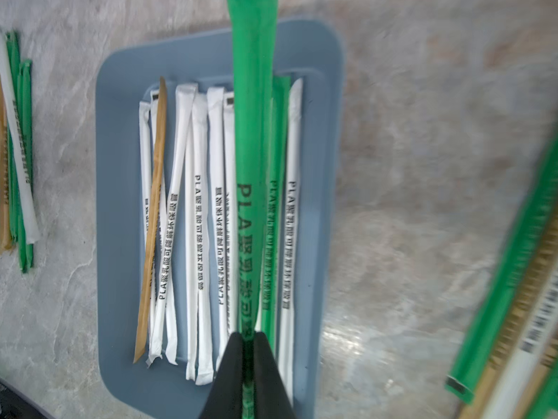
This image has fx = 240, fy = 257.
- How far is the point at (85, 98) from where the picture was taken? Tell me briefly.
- The point at (85, 98) is at a depth of 23.4 centimeters.
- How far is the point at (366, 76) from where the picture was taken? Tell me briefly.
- The point at (366, 76) is at a depth of 17.0 centimeters.
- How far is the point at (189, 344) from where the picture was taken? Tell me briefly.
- The point at (189, 344) is at a depth of 20.5 centimeters.
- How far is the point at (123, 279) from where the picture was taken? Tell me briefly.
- The point at (123, 279) is at a depth of 21.3 centimeters.
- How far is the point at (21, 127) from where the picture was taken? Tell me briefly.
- The point at (21, 127) is at a depth of 25.2 centimeters.
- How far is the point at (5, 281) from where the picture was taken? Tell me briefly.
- The point at (5, 281) is at a depth of 28.7 centimeters.
